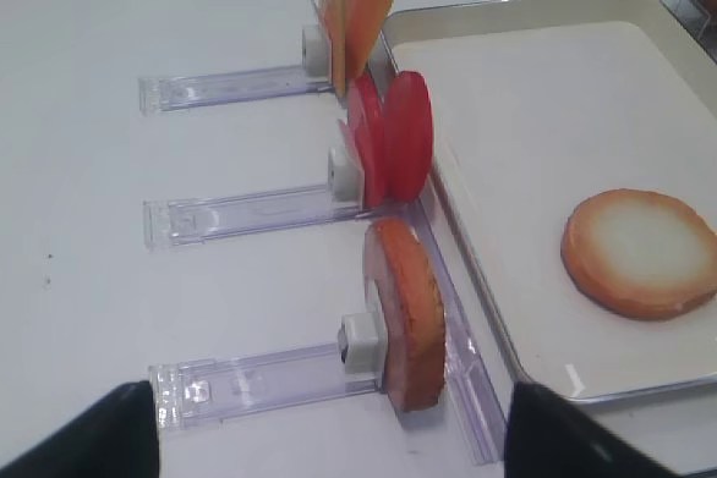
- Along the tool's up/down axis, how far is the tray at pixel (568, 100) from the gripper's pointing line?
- 1.7 centimeters up
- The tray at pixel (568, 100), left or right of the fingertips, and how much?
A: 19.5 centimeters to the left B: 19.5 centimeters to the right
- B: 19.5 centimeters to the right
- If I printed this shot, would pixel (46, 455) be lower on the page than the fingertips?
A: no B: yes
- B: yes
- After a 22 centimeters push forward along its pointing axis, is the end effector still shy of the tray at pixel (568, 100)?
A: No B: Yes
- B: Yes
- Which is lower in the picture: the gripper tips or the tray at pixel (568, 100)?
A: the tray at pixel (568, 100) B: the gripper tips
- B: the gripper tips
